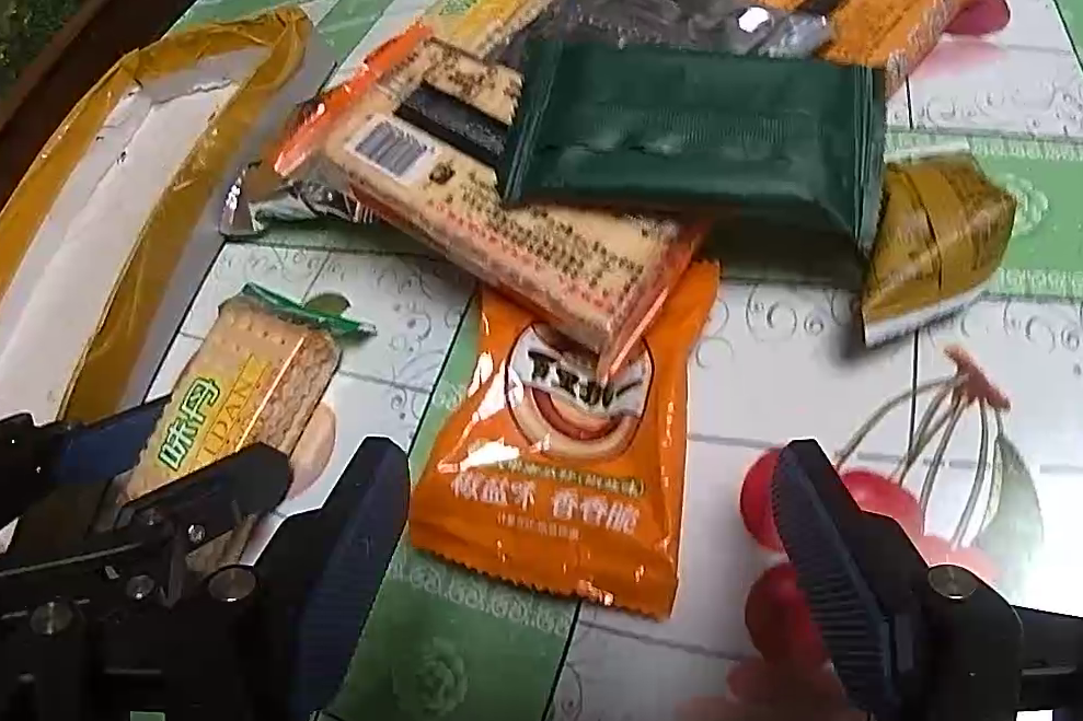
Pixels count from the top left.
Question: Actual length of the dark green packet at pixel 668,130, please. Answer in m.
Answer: Somewhere around 0.095m.

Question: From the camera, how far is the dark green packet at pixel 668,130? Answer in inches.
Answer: I'd say 6.4in.

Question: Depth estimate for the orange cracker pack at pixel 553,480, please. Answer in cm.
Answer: Close to 14.5cm.

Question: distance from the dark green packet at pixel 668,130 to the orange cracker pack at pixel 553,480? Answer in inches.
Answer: The distance is about 3.5in.

